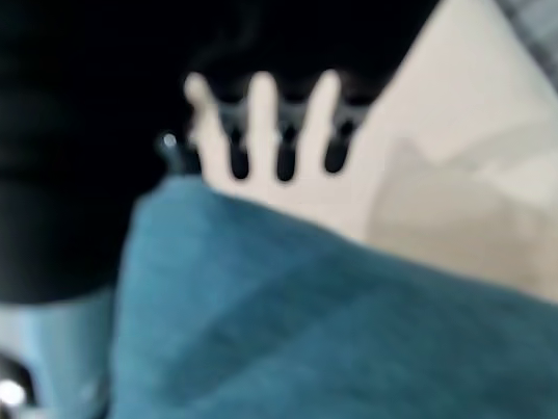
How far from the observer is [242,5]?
0.053 meters

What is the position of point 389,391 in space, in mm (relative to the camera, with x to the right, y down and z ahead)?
(24, 39, 68)

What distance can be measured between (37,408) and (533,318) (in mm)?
114

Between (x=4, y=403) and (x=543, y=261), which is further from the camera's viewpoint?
(x=543, y=261)

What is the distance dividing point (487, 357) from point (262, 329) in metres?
0.052

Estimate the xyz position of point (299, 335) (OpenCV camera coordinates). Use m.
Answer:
(0.005, 0.030, 0.077)

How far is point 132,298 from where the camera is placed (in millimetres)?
92

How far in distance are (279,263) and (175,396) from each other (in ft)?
0.137

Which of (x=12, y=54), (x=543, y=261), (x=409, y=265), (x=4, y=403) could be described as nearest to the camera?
(x=12, y=54)

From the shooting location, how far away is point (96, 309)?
0.189 feet

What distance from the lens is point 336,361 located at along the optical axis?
73mm

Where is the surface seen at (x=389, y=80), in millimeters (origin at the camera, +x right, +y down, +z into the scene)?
(23, -27, 74)

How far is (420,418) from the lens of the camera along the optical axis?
0.065 meters

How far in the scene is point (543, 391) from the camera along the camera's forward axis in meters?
0.069

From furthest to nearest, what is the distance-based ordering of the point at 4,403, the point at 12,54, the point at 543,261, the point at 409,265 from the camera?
the point at 543,261, the point at 409,265, the point at 4,403, the point at 12,54

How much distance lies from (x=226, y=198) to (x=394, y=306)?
0.059 meters

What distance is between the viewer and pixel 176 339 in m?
0.082

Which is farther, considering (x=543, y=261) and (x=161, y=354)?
(x=543, y=261)

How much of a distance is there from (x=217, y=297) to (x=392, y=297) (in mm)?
45

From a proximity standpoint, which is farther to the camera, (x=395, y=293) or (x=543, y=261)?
(x=543, y=261)

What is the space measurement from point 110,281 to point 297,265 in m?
0.048

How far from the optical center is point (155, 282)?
3.66 inches

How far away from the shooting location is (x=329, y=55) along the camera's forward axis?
66 mm
